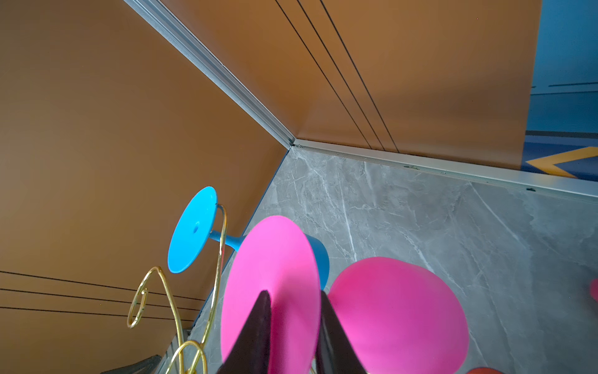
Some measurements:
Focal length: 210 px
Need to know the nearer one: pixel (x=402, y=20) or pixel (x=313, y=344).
Pixel (x=313, y=344)
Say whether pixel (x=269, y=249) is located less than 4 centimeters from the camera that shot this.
No
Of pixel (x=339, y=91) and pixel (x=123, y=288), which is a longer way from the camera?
Pixel (x=123, y=288)
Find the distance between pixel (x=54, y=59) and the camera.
42.7 centimeters
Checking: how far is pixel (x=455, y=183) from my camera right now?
37.9 centimeters
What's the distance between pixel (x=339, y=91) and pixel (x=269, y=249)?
39.3 centimeters
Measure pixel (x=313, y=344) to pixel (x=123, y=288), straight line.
75.0 centimeters
